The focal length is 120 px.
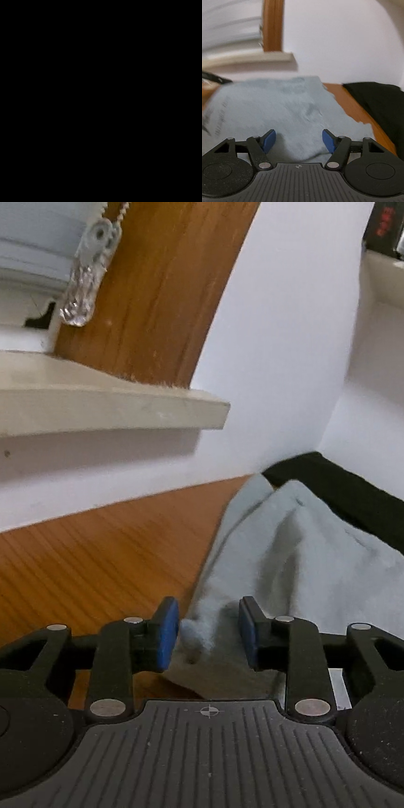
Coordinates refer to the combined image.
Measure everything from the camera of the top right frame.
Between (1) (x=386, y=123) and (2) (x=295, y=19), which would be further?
(2) (x=295, y=19)

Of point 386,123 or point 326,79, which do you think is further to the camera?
point 326,79

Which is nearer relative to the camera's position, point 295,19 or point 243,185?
point 243,185

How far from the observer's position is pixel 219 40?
39.0cm

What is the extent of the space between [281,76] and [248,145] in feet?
1.22

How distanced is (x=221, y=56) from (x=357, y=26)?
24.34 inches

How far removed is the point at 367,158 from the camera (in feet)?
0.19

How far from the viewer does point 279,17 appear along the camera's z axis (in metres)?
0.33

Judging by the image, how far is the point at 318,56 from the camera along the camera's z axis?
42.1 centimetres

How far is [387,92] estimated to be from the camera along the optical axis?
36.0 cm

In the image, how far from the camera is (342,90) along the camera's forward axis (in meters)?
0.40

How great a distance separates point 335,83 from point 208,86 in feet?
1.74

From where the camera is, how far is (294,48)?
0.39 m

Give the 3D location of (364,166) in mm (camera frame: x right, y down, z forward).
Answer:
(34, 36, 51)

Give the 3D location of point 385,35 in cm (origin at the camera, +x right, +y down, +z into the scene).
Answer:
(40.2, -32.4, 39.5)

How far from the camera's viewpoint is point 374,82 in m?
0.45

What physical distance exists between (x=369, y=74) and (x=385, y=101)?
230 millimetres
